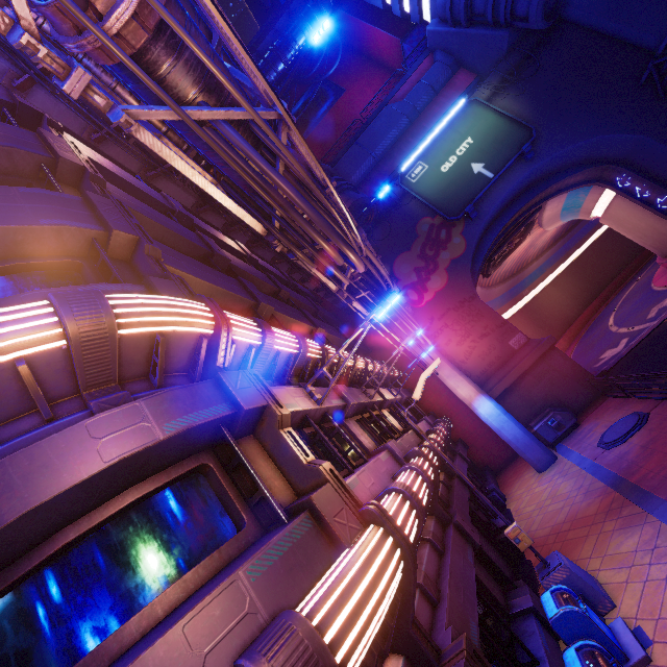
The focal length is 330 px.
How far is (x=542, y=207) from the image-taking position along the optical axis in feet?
93.6

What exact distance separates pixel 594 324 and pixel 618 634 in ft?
151

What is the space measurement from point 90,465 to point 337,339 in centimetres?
1587

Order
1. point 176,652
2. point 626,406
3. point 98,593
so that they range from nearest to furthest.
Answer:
1. point 176,652
2. point 98,593
3. point 626,406

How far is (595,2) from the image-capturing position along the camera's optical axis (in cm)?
2089

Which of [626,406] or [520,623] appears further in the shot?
[626,406]

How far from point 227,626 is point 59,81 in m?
6.33

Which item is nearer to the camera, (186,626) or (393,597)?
(186,626)

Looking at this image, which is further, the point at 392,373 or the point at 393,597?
the point at 392,373

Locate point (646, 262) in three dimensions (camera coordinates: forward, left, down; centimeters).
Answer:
(5112, -4801, -1094)

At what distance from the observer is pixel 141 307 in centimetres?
488

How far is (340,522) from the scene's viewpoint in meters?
4.28

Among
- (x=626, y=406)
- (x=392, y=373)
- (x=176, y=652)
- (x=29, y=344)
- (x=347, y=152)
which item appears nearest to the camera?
(x=176, y=652)

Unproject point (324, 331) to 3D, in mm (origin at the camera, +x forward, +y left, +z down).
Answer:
(17297, 459, -81)

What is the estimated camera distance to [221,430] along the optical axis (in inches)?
186

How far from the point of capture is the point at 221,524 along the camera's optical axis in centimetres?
433

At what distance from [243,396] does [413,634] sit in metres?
3.77

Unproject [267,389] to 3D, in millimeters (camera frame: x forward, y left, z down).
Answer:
(5676, 1126, 949)

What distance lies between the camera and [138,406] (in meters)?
4.20

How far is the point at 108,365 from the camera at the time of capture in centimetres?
461

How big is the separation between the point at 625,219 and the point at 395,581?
35754 millimetres

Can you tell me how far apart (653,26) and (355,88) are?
1133 inches

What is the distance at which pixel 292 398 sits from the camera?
722 cm
